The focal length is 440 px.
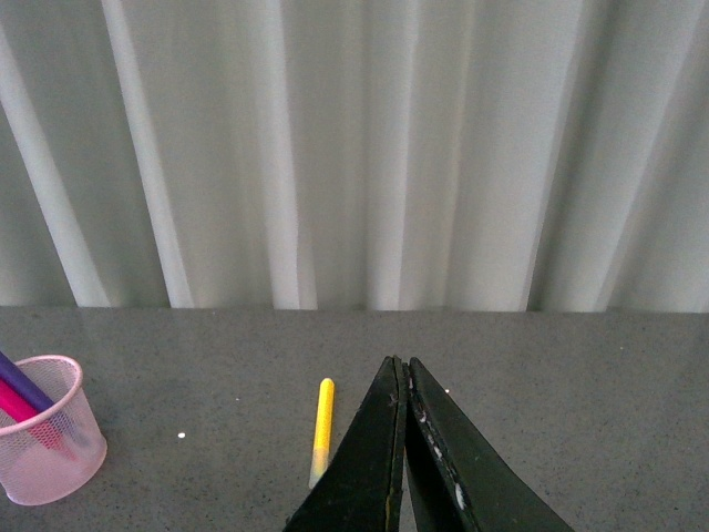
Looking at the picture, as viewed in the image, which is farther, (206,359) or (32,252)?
(32,252)

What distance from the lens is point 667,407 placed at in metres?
0.480

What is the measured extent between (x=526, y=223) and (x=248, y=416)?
0.415m

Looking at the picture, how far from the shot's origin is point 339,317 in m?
0.640

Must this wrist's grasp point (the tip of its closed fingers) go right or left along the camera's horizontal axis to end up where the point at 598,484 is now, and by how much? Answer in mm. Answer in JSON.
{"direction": "right", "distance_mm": 214}

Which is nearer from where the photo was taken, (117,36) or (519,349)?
(117,36)

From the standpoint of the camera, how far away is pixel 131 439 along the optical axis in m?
0.442

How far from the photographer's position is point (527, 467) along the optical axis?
41.4 cm

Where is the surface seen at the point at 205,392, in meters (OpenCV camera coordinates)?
(-0.170, 0.138, 0.501)

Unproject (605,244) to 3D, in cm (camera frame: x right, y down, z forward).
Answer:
(33.7, -3.6, 58.9)

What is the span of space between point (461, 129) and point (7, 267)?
0.673 metres

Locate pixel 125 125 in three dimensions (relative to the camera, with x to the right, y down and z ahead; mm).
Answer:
(-299, -190, 570)

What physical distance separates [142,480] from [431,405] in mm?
418

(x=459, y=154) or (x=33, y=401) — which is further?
(x=459, y=154)

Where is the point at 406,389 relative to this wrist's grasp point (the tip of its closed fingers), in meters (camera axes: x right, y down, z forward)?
(0.002, 0.001, -0.014)

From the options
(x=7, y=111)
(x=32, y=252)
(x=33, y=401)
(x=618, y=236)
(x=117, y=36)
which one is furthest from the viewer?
(x=32, y=252)

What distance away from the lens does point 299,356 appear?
55.9cm

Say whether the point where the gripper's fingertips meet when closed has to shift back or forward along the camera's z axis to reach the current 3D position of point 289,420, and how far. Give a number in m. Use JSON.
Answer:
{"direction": "forward", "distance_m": 0.364}

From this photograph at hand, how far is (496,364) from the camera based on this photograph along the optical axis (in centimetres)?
54.8

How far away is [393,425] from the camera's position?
76 mm

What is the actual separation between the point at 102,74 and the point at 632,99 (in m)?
0.630

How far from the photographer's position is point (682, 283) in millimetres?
631

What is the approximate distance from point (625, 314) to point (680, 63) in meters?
0.340

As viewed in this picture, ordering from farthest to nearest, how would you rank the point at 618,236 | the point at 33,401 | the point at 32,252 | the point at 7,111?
the point at 32,252 > the point at 618,236 > the point at 7,111 > the point at 33,401

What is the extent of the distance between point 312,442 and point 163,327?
0.300 metres

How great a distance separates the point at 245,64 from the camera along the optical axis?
20.54 inches

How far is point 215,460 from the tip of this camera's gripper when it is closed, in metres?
0.385
